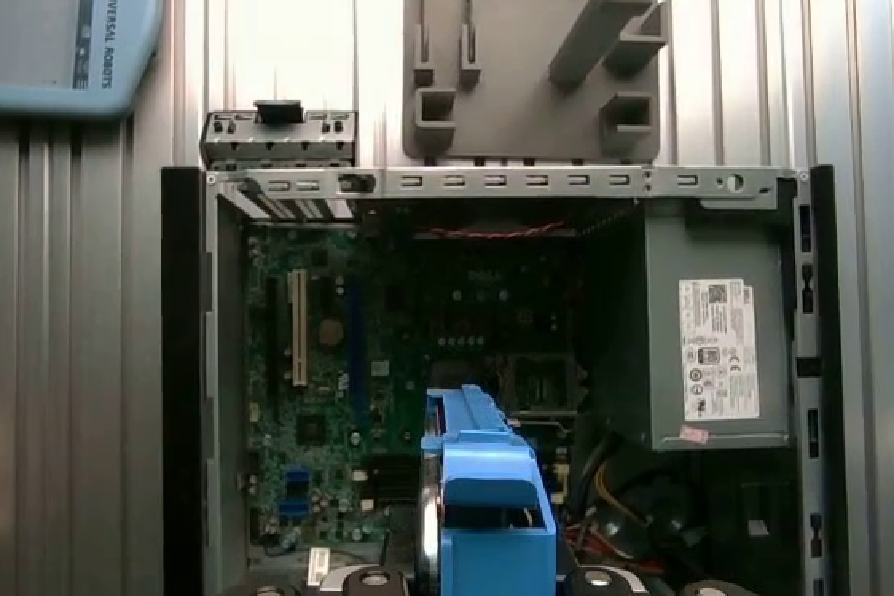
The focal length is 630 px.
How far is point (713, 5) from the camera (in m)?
0.521
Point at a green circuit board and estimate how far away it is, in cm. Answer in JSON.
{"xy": [362, 321], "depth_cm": 47.4}
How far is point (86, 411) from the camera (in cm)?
48.3
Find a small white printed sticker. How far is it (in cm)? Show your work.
Pixel: (716, 306)
Edges: (715, 278), (722, 418)
Apparent size = √((722 - 715)² + (418 - 278)²) = 140 px
Real size ≈ 7.7 cm
Distance from the camera = focal length × real size / apparent size = 630 × 7.7 / 140 = 34.6 cm
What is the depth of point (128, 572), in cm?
48.0
